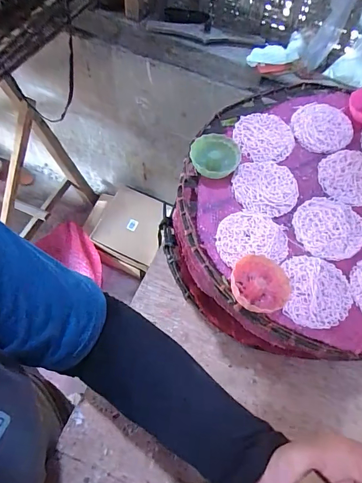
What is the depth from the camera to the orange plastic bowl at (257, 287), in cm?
36.2
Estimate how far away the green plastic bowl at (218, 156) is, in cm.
44.7
